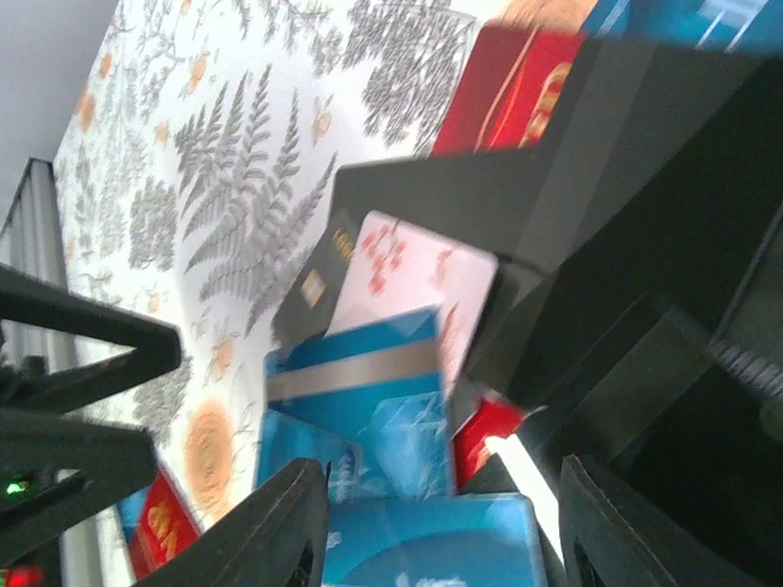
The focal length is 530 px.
Keeping the gripper fixed, does the blue VIP credit card at x=294, y=439 need to slide rightward to come in line with it? Write 1 for yes and 0 for no.
=> 1
Looking at this photo, which direction (right or left) should the gripper shift to line up with the red VIP card at x=521, y=58?
=> Right
what's the camera-frame offset from the blue VIP credit card at x=294, y=439 to the black card at x=308, y=305 (left/right, up/down, forward/back)?
=> 0.3cm to the right, then 4.5cm up, then 0.6cm forward
Within the camera frame, is the red VIP card at x=521, y=58 situated up or down from the black card at x=308, y=305?
=> Up
